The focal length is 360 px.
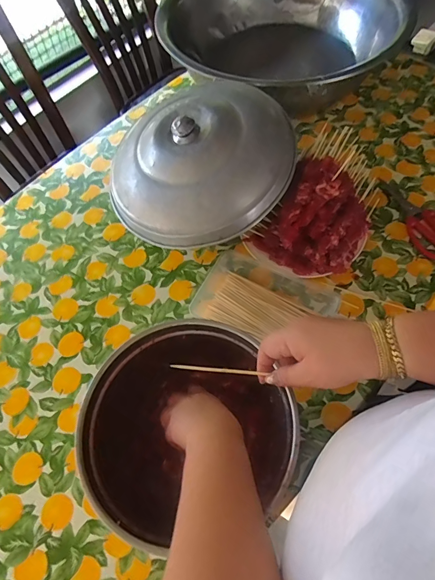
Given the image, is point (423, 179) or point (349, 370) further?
point (423, 179)

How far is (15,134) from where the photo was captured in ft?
4.05

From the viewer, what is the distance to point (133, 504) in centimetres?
51.3

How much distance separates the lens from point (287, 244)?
66.1 cm

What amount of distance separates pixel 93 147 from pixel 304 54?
71.3 cm

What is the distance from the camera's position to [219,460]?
0.38 meters

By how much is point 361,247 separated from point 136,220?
1.427 ft

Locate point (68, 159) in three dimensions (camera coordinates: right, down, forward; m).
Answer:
(-0.374, -0.329, 0.913)

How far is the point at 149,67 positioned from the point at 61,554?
1.64 meters

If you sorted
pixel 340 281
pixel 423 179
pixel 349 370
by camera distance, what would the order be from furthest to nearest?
1. pixel 423 179
2. pixel 340 281
3. pixel 349 370

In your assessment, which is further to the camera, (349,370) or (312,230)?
(312,230)

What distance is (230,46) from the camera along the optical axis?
1.13 metres

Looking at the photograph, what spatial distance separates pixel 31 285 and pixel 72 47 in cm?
118.6

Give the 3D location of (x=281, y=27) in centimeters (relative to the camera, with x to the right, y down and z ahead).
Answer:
(19.0, -78.1, 108.2)

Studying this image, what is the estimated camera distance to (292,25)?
3.484 feet

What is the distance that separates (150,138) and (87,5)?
957 millimetres

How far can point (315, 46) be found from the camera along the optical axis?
3.575ft

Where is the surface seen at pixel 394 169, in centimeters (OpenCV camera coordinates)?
(40.3, -27.4, 82.7)

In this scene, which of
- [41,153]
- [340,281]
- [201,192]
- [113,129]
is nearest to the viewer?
[201,192]

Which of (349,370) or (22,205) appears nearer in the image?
(349,370)

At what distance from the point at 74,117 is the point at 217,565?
5.045 feet

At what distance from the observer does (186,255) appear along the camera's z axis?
74.3 cm

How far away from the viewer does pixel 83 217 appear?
31.83 inches
